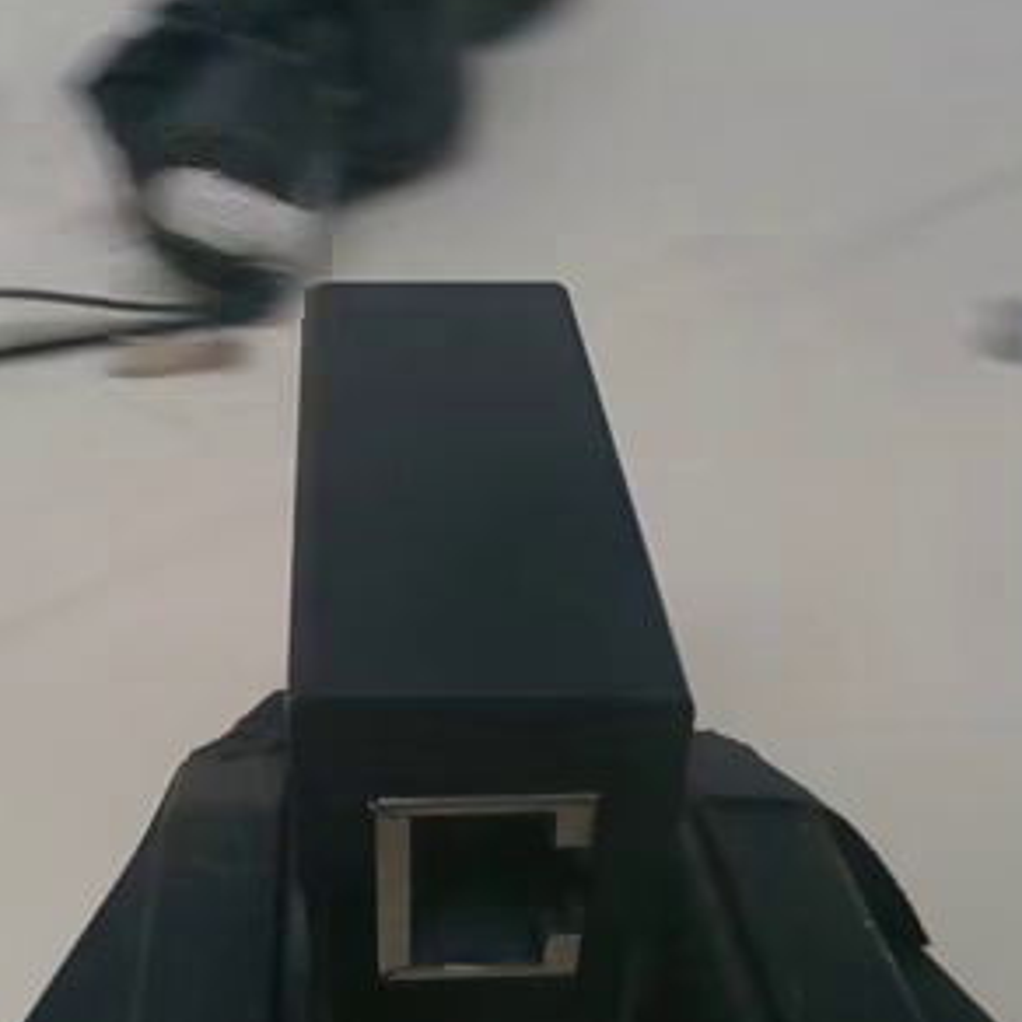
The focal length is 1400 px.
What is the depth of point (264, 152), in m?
0.27
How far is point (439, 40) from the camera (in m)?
0.30
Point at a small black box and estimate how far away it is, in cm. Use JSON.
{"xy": [491, 698], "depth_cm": 6.7}
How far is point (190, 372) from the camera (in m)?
0.27
